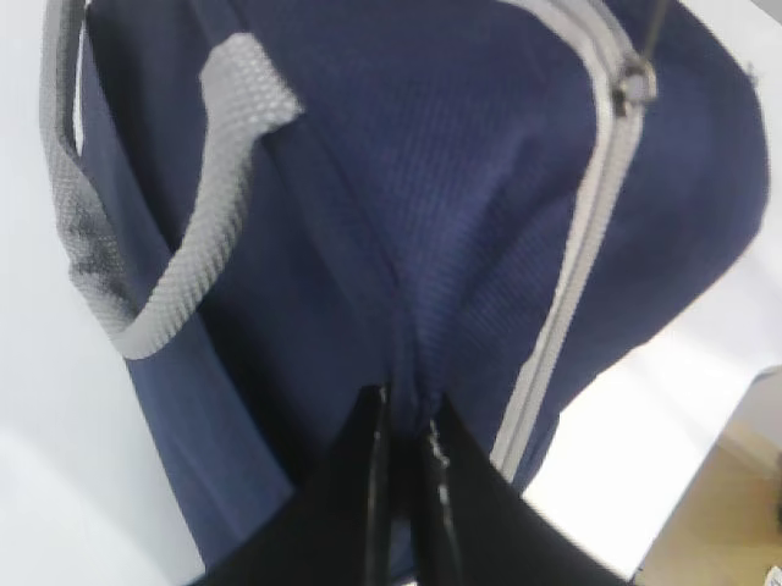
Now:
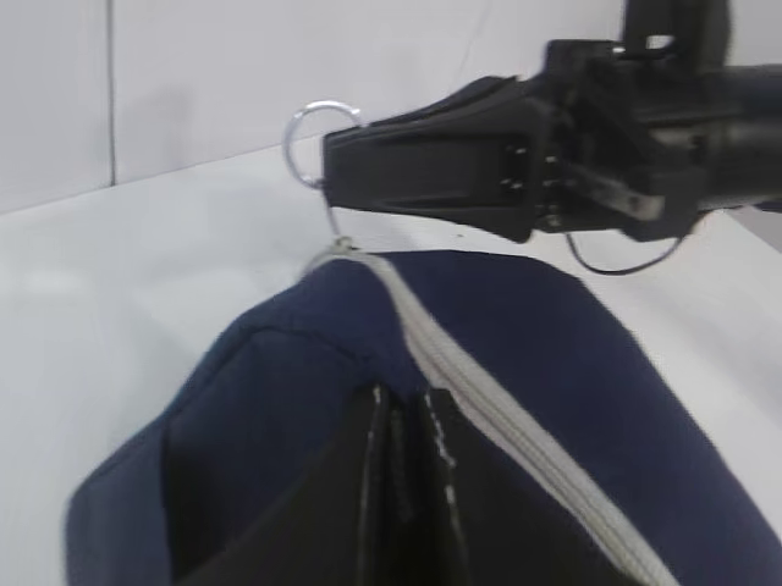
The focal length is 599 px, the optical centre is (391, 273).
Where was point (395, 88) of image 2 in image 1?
out of view
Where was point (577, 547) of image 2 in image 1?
on the gripper
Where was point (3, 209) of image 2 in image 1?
out of view
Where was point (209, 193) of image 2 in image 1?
out of view
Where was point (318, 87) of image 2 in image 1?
out of view
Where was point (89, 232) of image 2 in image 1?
out of view
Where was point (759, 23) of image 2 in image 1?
out of view
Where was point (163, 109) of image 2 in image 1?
out of view
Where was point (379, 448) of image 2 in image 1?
on the gripper
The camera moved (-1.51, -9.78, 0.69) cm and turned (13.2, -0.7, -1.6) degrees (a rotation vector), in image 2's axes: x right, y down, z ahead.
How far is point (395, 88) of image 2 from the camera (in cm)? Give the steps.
In image 1: out of view, so can't triangulate
Depth ≈ 62.2 cm
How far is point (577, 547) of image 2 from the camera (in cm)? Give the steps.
In image 1: it moves with the camera, so can't triangulate
Depth ≈ 6.8 cm
